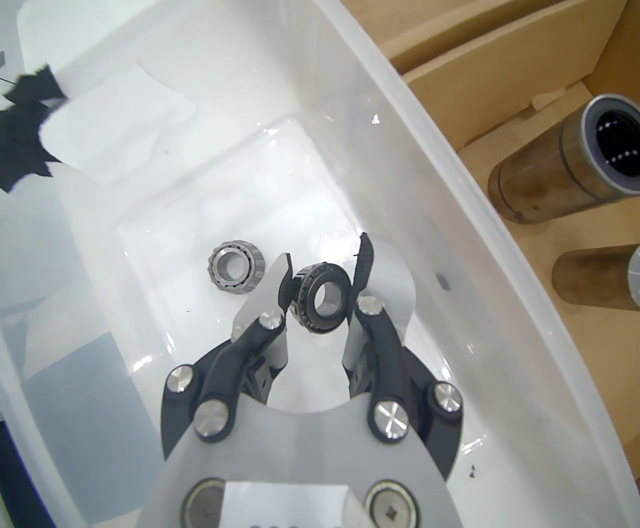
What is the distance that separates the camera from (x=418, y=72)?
4.16 inches

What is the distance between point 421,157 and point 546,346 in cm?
7.2

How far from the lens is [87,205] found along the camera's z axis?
0.190 metres

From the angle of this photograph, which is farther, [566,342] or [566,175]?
[566,175]

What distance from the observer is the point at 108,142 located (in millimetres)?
127

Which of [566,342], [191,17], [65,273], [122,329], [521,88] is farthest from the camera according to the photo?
[65,273]

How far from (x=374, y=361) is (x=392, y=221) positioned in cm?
8.2

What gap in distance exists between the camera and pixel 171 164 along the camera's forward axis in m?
0.169

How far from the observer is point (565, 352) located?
0.218 feet

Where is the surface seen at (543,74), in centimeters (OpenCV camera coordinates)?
(14.7, -11.3, 13.5)

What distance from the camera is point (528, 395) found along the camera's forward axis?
0.089 m

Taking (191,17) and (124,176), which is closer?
(191,17)

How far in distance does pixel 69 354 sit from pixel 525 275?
24.66 inches

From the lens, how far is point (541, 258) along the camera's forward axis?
6.07 inches

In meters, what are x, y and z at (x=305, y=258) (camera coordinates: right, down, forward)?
(-0.006, 0.005, 0.172)

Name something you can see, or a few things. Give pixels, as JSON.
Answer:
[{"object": "clear plastic bin", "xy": [450, 165]}, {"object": "dark tapered roller bearing", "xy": [324, 302]}]

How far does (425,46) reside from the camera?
0.110m

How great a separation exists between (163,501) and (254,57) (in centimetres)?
18.1
